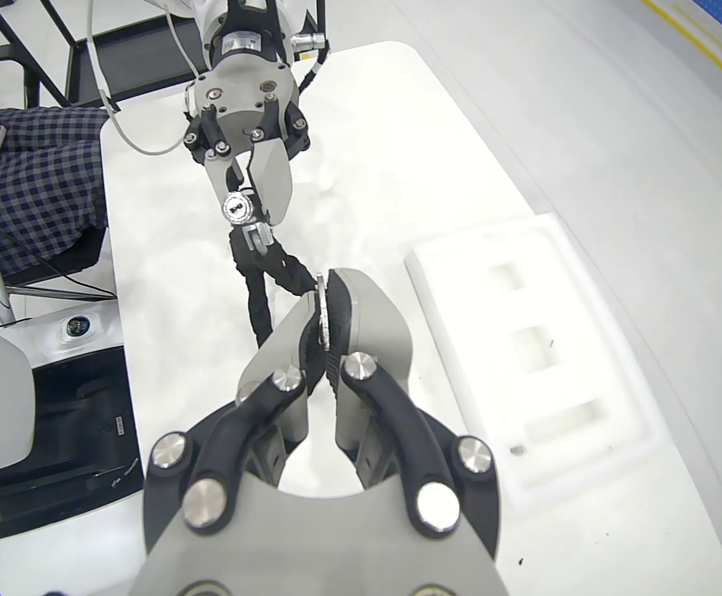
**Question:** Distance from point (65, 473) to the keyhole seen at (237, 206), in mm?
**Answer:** approx. 760 mm

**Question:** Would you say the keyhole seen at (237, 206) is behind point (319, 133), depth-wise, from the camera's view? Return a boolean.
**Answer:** false

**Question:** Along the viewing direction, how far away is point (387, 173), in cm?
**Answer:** approx. 48.0 cm

